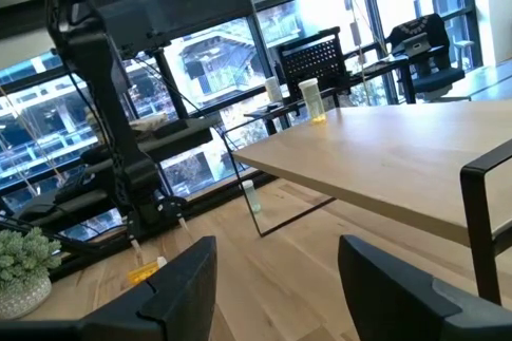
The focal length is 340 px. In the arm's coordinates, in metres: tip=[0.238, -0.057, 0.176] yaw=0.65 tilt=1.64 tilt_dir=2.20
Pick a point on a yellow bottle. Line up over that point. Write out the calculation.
Yellow bottle: at (308, 99)
Going straight down, the gripper lands: below the picture
Offset right in the picture ~ 0.080 m
Offset up in the picture ~ 0.411 m
Picture right, in the arm's axes = (cos(yaw), sin(yaw)) = (cos(0.65), sin(0.65)) = (0.796, 0.605)
Picture up, in the arm's axes = (-sin(yaw), cos(yaw)) = (-0.605, 0.796)
Move = offset right * picture right + offset up * picture up = 0.080 * (0.796, 0.605) + 0.411 * (-0.605, 0.796) = (-0.185, 0.376) m
New position = tip + move = (0.238, -0.057) + (-0.185, 0.376) = (0.053, 0.319) m
Length of the move = sqrt((-0.185)**2 + 0.376**2) = 0.419 m
Lined up already (within 0.02 m)? 0.419 >= 0.02, so no
